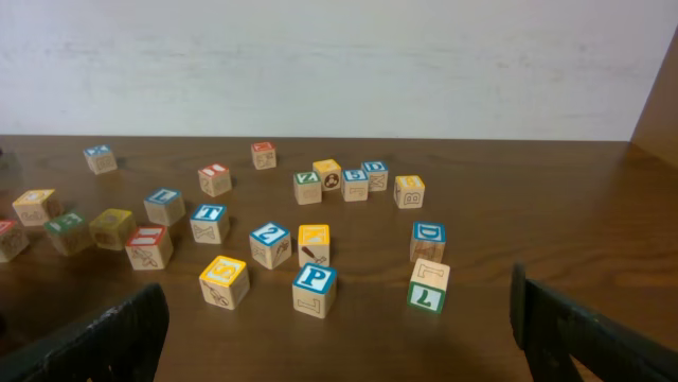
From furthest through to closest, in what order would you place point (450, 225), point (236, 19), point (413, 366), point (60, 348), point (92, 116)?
point (92, 116), point (236, 19), point (450, 225), point (413, 366), point (60, 348)

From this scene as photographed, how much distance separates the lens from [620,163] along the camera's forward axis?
0.567 m

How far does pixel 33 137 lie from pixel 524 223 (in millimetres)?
798

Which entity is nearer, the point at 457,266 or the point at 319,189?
the point at 457,266

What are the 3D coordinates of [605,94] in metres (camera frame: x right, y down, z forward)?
(0.482, -0.169, 0.609)

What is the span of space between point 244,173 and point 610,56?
0.637 meters

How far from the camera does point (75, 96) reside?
0.577m

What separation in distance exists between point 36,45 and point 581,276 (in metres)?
0.809

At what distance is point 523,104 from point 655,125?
23.3 centimetres

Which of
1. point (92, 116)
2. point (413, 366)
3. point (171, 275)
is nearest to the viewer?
point (413, 366)

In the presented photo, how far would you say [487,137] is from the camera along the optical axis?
0.641m

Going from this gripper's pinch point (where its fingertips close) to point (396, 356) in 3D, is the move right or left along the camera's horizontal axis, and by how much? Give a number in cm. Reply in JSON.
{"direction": "right", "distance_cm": 4.8}

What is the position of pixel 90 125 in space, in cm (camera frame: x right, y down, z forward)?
(-43.4, -11.3, 60.3)

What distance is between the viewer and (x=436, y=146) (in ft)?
1.992

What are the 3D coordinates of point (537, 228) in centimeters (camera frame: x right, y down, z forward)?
(24.3, 4.7, 41.1)

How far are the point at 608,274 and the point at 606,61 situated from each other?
0.422 meters

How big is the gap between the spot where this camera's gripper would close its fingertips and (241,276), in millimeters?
223

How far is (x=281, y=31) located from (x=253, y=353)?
465mm

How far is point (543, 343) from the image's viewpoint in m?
0.084

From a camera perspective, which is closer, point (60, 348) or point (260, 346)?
point (60, 348)

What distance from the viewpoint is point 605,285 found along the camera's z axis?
33.6cm

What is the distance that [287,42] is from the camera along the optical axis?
0.547m

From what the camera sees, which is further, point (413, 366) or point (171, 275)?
point (171, 275)

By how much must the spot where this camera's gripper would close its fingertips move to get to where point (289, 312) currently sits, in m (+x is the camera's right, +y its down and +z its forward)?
(-0.040, 0.072, 0.203)

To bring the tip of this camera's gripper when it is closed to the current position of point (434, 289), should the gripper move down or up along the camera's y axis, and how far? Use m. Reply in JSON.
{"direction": "down", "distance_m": 0.049}

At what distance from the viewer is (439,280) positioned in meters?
0.294

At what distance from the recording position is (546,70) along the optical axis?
0.583 m
